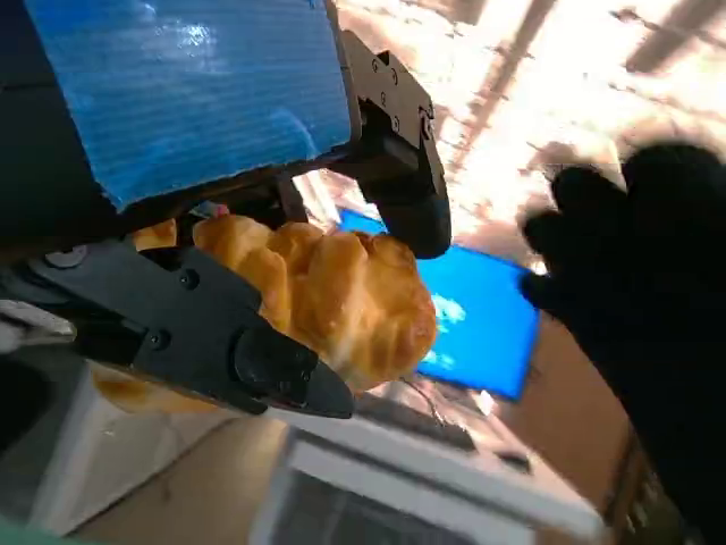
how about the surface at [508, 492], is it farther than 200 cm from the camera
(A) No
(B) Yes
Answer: (A)
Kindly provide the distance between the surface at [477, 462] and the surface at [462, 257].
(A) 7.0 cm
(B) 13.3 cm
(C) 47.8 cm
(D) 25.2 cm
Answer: (C)
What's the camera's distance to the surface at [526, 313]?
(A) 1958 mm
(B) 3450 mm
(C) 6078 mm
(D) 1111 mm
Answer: (D)
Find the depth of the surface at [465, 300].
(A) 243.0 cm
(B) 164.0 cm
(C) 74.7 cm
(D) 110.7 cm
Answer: (D)
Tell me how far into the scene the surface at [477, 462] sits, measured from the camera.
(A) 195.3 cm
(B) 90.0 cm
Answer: (B)
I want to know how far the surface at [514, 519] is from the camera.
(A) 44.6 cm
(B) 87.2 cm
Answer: (B)
